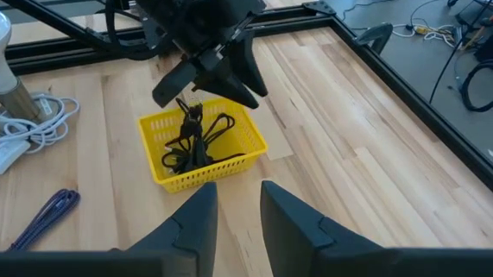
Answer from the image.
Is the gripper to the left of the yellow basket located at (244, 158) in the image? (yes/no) yes
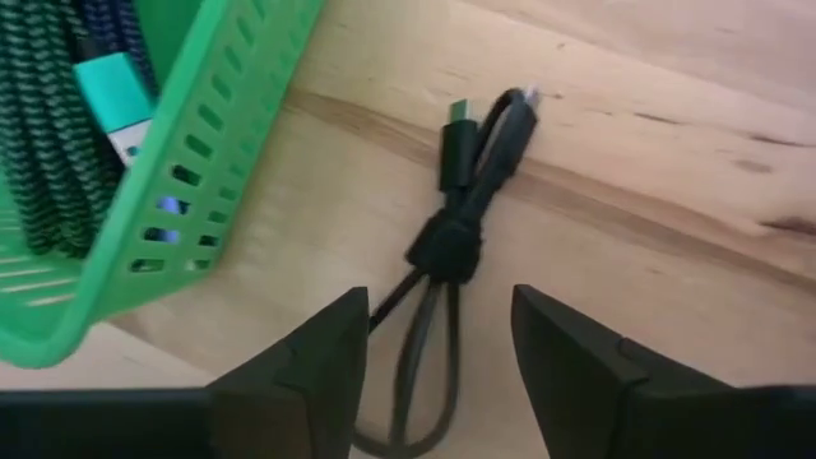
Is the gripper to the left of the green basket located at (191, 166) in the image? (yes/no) no
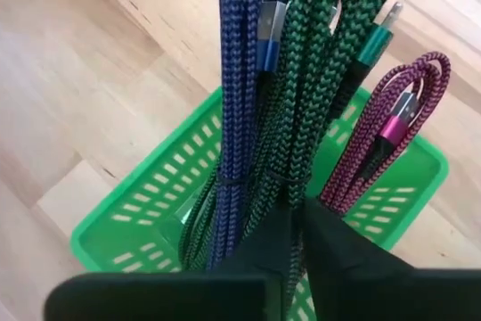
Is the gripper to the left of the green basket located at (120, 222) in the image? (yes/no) no
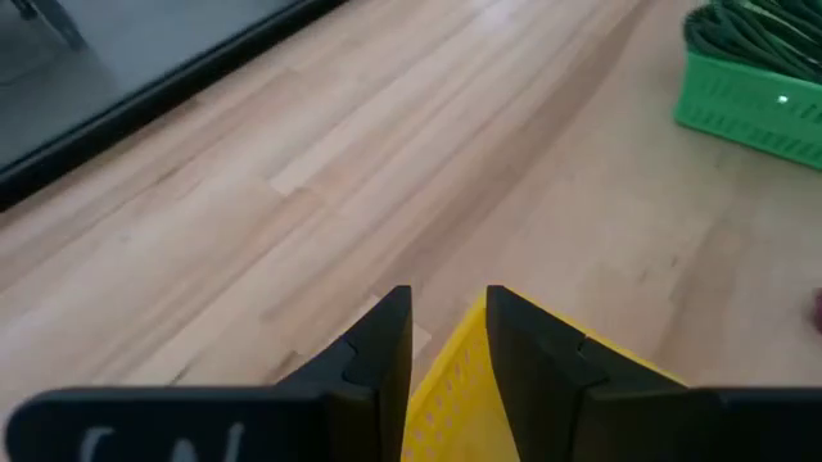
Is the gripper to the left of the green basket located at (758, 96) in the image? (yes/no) yes
